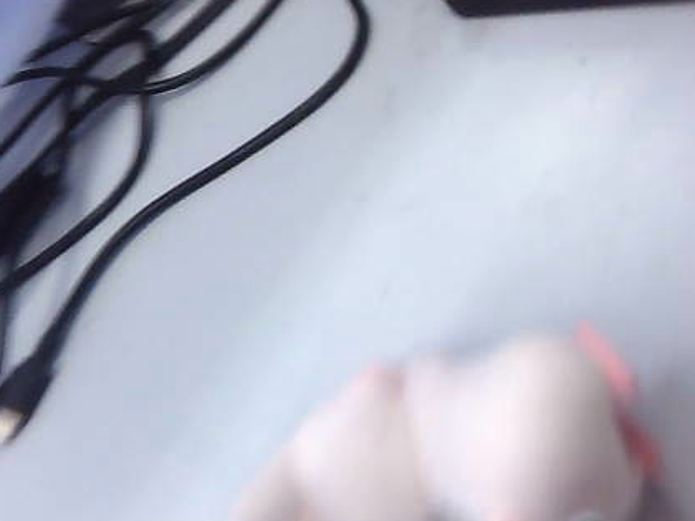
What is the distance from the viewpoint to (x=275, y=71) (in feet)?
0.835

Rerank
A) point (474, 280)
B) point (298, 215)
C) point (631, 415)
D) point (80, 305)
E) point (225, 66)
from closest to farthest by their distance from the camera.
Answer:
1. point (631, 415)
2. point (474, 280)
3. point (298, 215)
4. point (80, 305)
5. point (225, 66)

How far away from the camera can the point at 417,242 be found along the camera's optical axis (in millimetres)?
185

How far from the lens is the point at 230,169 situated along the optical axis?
9.42 inches

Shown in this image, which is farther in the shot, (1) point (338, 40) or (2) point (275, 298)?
(1) point (338, 40)

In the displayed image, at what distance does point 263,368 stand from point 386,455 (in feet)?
0.213

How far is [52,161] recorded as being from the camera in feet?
0.946

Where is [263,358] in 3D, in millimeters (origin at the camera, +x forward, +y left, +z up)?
(191, 21, -25)

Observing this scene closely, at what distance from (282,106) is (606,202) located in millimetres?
116

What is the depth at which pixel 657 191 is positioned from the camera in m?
0.160

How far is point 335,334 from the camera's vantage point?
0.602ft

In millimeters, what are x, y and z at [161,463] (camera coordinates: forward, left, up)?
(190, 47, -51)

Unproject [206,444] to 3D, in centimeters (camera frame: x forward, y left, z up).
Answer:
(18.7, 3.5, -4.5)

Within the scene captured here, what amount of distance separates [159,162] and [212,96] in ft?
0.100

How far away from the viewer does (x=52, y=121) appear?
313mm

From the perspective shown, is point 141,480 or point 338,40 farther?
point 338,40

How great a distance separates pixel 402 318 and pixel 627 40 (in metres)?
0.088

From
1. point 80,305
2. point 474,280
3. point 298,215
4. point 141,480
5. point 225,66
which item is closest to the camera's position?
point 474,280

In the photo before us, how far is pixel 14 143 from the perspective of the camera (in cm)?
31.4

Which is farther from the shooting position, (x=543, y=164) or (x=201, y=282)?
(x=201, y=282)

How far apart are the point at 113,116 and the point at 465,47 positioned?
14.8 cm

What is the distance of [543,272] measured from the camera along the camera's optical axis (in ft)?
0.536

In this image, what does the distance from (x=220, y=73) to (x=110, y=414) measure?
128 mm
